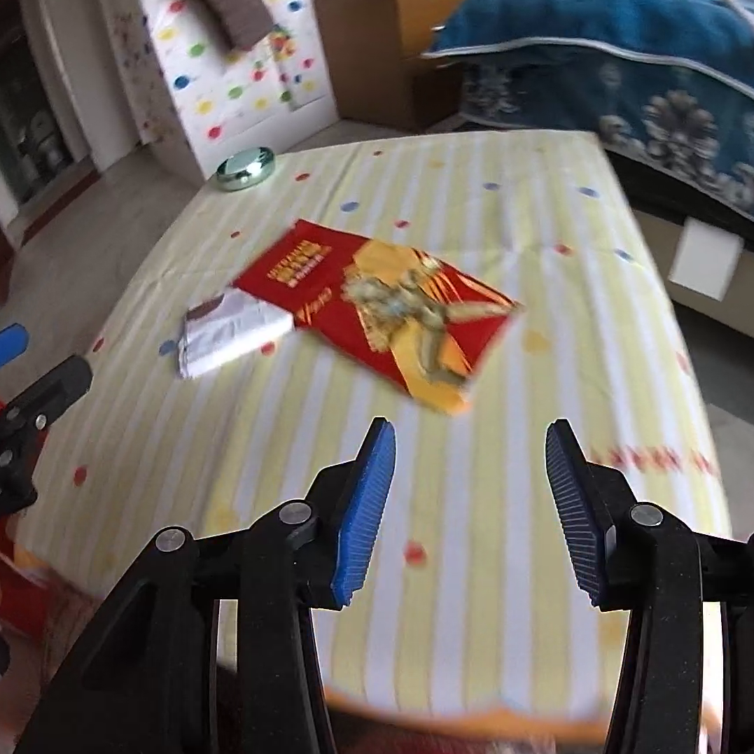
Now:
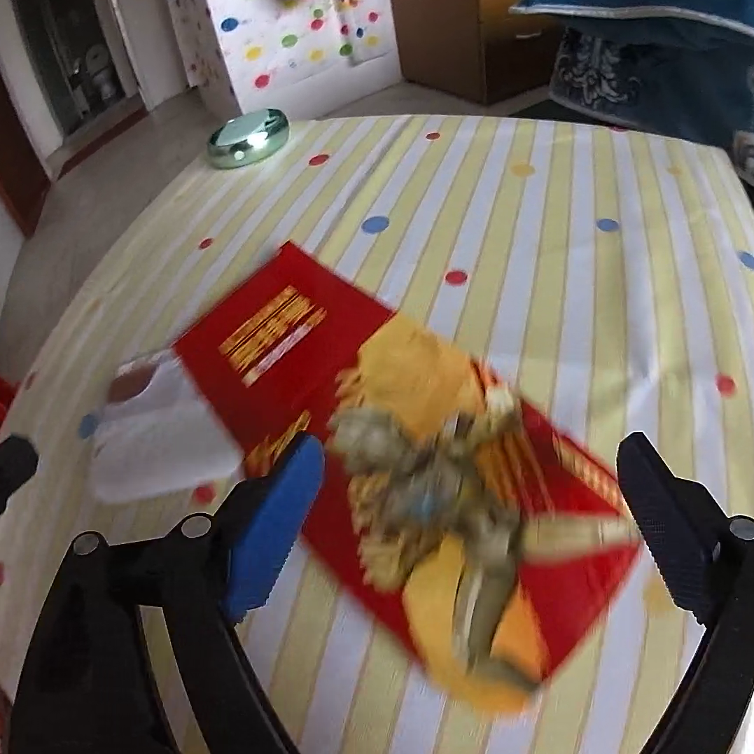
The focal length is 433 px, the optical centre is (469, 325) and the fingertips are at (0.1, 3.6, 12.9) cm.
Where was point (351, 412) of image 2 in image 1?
[353, 280]
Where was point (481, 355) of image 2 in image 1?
[419, 254]
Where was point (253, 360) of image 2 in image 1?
[292, 276]
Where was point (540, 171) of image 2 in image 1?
[448, 164]
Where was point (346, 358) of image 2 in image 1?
[346, 261]
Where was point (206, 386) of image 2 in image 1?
[261, 295]
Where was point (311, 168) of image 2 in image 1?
[298, 183]
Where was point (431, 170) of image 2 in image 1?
[380, 173]
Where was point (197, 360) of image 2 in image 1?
[252, 286]
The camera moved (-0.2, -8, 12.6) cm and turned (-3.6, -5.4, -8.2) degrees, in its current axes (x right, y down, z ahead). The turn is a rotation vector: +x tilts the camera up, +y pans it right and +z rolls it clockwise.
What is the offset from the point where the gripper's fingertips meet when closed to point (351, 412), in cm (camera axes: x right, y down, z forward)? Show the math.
Same point in image 1: (353, 280)
Lens distortion: small
With the camera's turn undone = (353, 280) rotated by (3.6, 5.4, 8.2) degrees = (404, 240)
Parallax in y = 240 - 412 = -172 px
Pixels from centre = 240 - 325 = -85 px
Depth = (focal length * move down - pixels from centre * move ahead) / parallax = (433 * (-8) - (-85) * 12.6) / (-172) = (-3464 - (-1071)) / (-172) = -2393 / (-172) = 13.9 cm
Right of the camera ~ -4.0 cm
Down from the camera ~ 2.9 cm
From the fingertips = (right, down, depth) - fingertips = (-4.0, 2.9, 13.9) - (0.1, 3.6, 12.9) = (-4.1, -0.7, 1.0) cm
Would closing now pinch that exact spot? maybe
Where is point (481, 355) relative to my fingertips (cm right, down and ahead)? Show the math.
Same point in image 1: (419, 254)
Lens distortion: small
With the camera's turn undone = (419, 254) rotated by (3.6, 5.4, 8.2) degrees = (472, 223)
Parallax in y = 223 - 355 = -132 px
Pixels from centre = 223 - 325 = -102 px
Depth = (focal length * move down - pixels from centre * move ahead) / parallax = (433 * (-8) - (-102) * 12.6) / (-132) = (-3464 - (-1285.2)) / (-132) = -2178.8 / (-132) = 16.5 cm
Right of the camera = (x - centre x) * depth / focal length = (481 - 469) * 16.5 / 433 = 0.5 cm
Down from the camera = (y - centre y) * depth / focal length = (355 - 325) * 16.5 / 433 = 1.1 cm
From the fingertips = (right, down, depth) - fingertips = (0.5, 1.1, 16.5) - (0.1, 3.6, 12.9) = (0.4, -2.5, 3.6) cm
Would closing now pinch that exact spot? no
